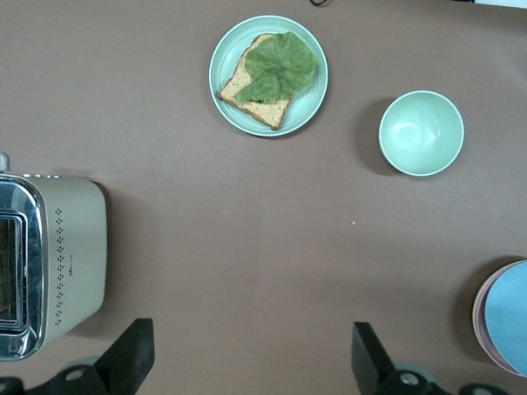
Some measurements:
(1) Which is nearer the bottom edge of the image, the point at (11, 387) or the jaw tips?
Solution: the point at (11, 387)
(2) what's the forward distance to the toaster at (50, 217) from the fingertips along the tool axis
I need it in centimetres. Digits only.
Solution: 28.8
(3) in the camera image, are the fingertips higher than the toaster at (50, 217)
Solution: no
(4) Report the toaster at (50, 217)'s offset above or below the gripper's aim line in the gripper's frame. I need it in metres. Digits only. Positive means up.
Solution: 0.030
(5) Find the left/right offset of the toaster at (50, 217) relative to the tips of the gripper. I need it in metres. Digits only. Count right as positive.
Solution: -0.292
